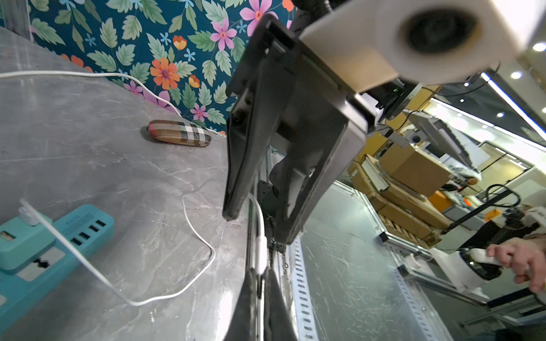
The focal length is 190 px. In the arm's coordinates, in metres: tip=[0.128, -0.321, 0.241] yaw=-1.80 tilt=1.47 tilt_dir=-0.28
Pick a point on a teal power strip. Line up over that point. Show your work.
Teal power strip: pixel (87, 222)
Where the gripper would land: (264, 279)
Gap right in the image ≈ -0.168 m
Gap up in the image ≈ 0.127 m
Image right, in the arm's axes = (cos(yaw), sin(yaw)) = (cos(-1.80), sin(-1.80)) = (-0.227, -0.974)
Image up, in the arm's axes = (-sin(yaw), cos(yaw)) = (0.974, -0.227)
Move = gap right × image right + gap up × image up = -0.168 × (-0.227, -0.974) + 0.127 × (0.974, -0.227) = (0.162, 0.135) m
New position = tip + move = (0.128, -0.321) + (0.162, 0.135) = (0.290, -0.186) m
Length of the move = √(0.162² + 0.135²) = 0.211 m
Lined up before the move (within 0.02 m)? 0.211 ≥ 0.02, so no
